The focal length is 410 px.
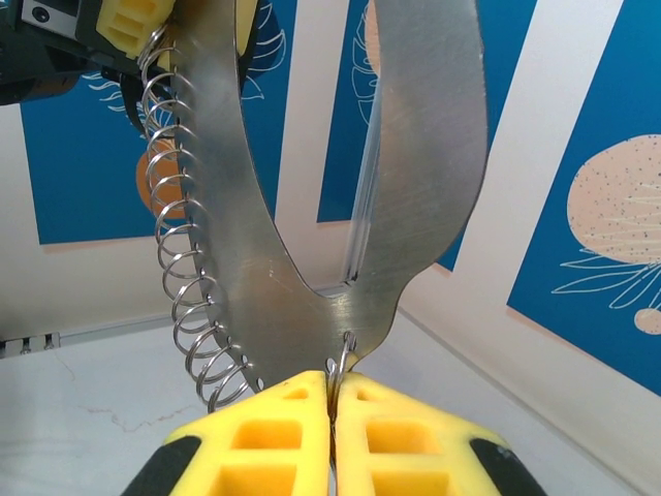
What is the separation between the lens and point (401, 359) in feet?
2.394

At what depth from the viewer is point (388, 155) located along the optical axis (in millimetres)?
75

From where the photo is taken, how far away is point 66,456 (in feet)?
1.516

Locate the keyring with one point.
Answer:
(348, 343)

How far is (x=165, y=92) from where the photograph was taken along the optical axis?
5.94 inches

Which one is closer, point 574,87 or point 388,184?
point 388,184

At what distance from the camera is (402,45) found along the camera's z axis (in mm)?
70

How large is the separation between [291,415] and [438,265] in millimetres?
793

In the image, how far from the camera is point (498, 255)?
2.335ft

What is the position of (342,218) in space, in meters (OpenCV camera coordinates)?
(0.033, -0.070, 0.970)

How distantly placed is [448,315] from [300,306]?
759 millimetres

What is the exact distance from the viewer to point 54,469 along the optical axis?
1.464ft

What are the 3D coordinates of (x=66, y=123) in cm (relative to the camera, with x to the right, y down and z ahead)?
(-38.4, -18.2, 58.9)

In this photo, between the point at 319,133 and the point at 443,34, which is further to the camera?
the point at 319,133

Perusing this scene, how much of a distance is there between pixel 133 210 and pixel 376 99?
0.539 metres

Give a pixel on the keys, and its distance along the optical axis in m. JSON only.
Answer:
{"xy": [238, 279], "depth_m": 0.135}

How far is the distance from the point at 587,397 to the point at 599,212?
27.9 centimetres

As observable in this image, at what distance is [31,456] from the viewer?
1.496 feet

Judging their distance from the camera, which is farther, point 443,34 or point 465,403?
point 465,403
